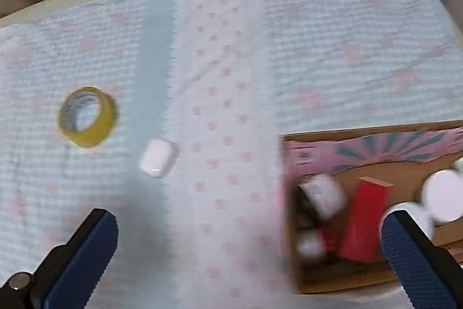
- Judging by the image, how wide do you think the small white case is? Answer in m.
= 0.048
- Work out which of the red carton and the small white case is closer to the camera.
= red carton
